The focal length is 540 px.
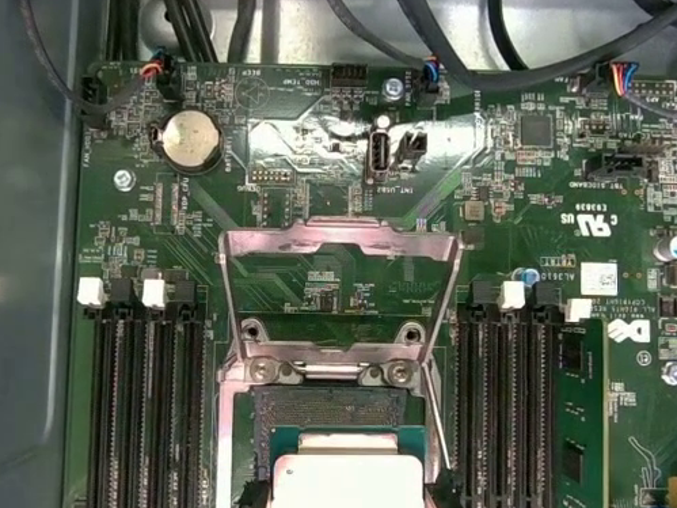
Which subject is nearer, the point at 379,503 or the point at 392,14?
the point at 379,503

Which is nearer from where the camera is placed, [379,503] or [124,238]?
[379,503]

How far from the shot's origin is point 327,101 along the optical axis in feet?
0.64

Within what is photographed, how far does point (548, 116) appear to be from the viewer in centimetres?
19.8

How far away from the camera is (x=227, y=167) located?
0.19m

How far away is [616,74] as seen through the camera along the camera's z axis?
182 mm

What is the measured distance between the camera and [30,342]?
0.524 ft

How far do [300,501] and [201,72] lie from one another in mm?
148

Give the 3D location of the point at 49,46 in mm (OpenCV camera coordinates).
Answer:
(-93, -66, 170)

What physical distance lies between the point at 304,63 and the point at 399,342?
0.11 meters

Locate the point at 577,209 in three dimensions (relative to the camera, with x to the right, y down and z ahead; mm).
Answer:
(85, -16, 196)

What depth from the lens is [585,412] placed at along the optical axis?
0.17 metres

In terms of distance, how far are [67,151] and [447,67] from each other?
0.13 m

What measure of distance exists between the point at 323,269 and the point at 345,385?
40 mm

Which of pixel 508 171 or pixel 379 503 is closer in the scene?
pixel 379 503

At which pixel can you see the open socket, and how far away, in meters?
[333,412], 0.179 meters

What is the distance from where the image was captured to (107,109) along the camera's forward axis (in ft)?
0.58

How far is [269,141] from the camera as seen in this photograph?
0.632 feet
